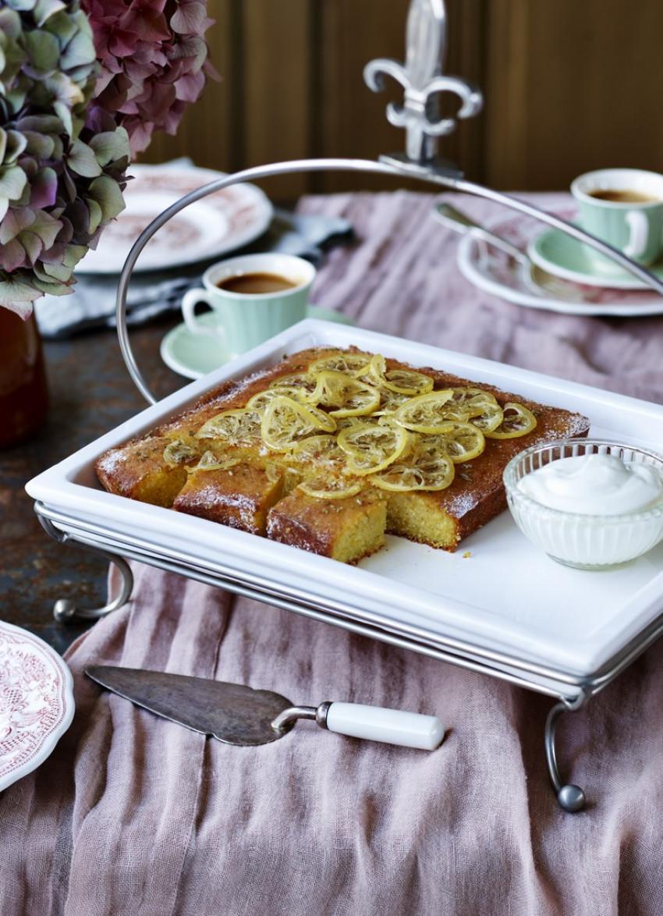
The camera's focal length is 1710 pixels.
1. The cup saucer at (211, 349) is how far from the camera? I need it in m.
1.31 m
2. Does the gap between the lens and the white plate with red pattern at (184, 227) exceed 4 m? True or false?
false
3. I need to know if the silver spoon is closer than 0.8 m to the camera. True or false?
false
